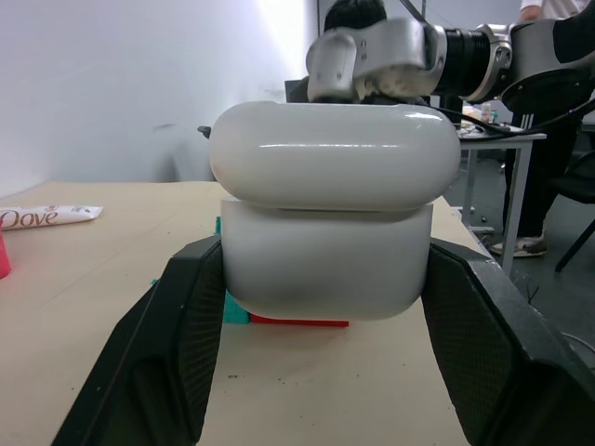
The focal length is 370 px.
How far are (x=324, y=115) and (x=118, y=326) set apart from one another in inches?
2.22

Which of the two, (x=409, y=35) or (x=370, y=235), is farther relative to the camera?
(x=409, y=35)

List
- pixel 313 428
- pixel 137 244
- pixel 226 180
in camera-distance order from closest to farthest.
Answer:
pixel 226 180 → pixel 313 428 → pixel 137 244

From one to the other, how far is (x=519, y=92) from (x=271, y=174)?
319mm

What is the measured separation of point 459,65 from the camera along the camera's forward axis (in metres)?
0.295

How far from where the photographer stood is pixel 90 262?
0.405 m

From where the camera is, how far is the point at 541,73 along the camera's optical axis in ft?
0.957

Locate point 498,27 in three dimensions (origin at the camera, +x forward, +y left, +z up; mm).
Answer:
(302, -168, 164)

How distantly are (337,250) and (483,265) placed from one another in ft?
0.098

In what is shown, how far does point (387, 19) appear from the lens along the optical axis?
27.7 cm

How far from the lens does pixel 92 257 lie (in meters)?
0.416

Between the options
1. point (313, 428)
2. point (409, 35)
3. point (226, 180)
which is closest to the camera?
point (226, 180)

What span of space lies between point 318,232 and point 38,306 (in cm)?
34.2

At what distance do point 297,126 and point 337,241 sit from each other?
2.6cm

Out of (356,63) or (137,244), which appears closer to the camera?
(356,63)

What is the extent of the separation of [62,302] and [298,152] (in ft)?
1.115

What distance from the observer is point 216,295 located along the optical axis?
0.272 feet

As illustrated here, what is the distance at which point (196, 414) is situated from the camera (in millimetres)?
68

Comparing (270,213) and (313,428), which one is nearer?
(270,213)

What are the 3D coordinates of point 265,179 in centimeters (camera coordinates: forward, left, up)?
(7.5, 0.6, 0.9)

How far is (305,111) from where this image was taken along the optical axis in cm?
7.7

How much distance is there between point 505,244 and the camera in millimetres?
1308

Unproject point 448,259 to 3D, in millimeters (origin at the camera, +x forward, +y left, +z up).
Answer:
(78, -32, -8)
